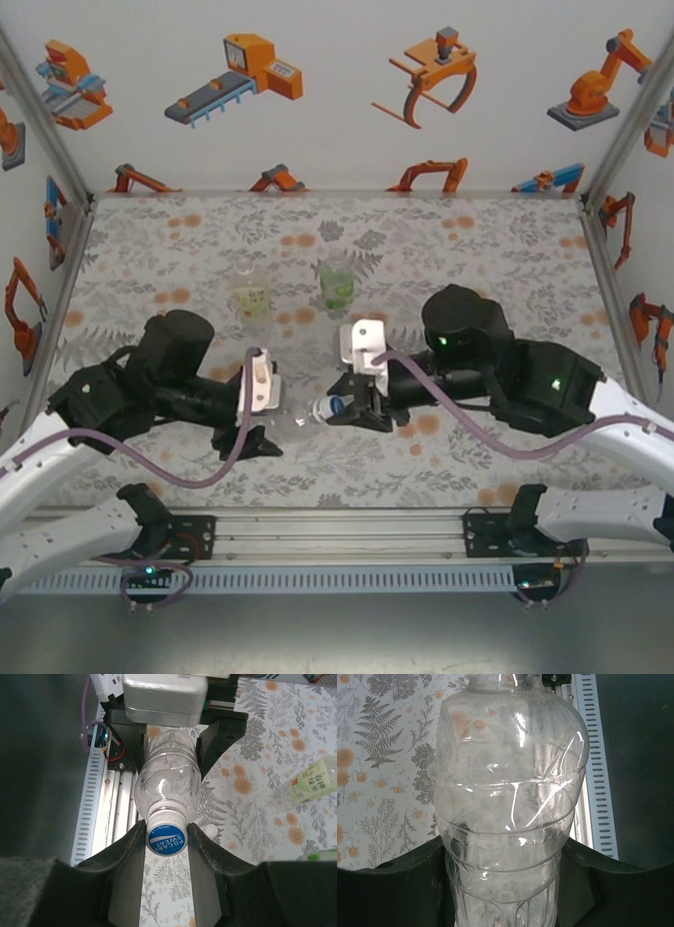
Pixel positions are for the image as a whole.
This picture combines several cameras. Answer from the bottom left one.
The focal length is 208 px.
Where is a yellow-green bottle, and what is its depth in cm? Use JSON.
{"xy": [313, 782], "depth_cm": 38.2}
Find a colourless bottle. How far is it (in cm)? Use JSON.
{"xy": [167, 782], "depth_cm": 16.9}
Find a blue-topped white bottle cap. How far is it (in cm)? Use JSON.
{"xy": [166, 837], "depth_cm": 13.7}
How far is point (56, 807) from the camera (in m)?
0.467
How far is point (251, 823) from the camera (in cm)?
49.4
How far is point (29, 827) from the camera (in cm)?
44.8
